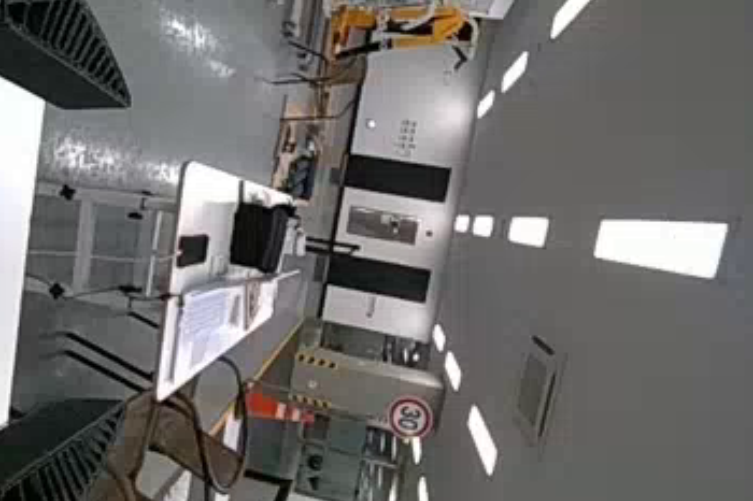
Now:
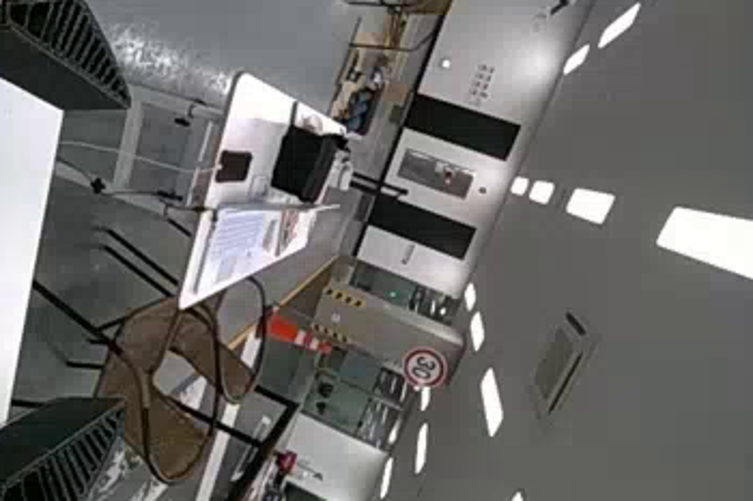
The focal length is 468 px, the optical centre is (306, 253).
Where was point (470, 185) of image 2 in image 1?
[416, 231]
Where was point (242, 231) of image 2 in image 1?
[208, 311]
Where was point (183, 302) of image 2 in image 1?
[161, 393]
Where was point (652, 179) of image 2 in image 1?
[577, 199]
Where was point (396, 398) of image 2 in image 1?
[388, 456]
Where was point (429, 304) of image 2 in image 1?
[401, 353]
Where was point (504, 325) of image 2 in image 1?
[478, 360]
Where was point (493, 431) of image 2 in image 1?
[490, 470]
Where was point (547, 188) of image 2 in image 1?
[487, 221]
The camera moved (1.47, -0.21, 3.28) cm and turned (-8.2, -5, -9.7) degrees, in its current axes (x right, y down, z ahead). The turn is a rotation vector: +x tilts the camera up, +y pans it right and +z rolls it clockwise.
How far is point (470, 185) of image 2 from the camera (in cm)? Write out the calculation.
Match in image 1: (416, 231)
Lens distortion: small
Without the rotation = (416, 231) rotated by (8.2, 5, 9.7) degrees = (470, 185)
Parallax in x = 470 - 470 = 0 px, too small to triangulate
Depth ~ 872.0 cm
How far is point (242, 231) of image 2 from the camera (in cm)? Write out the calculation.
Match in image 1: (208, 311)
Lens distortion: small
Without the rotation = (208, 311) rotated by (8.2, 5, 9.7) degrees = (248, 230)
Parallax in x = 248 - 242 = 6 px, too small to triangulate
Depth ~ 136.4 cm
